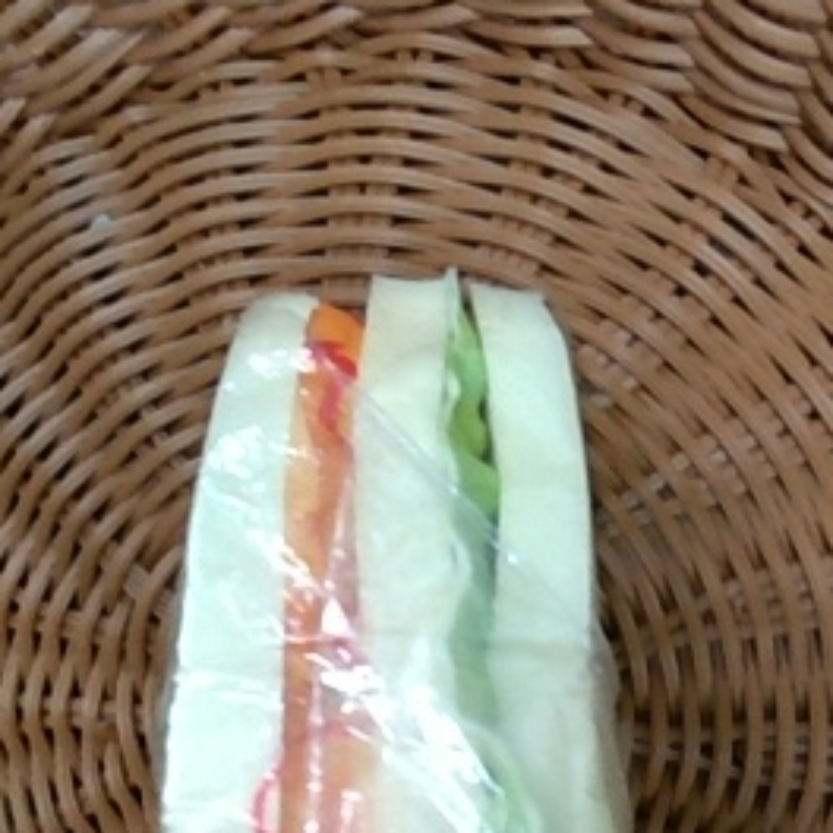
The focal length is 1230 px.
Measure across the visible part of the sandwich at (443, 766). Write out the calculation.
Physical size ~ 4.9 cm
Edges: (165, 766), (613, 766)
Size in pixels = 613 - 165 = 448 px
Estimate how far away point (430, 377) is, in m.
0.165
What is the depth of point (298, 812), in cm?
12.4
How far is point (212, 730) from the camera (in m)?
0.130
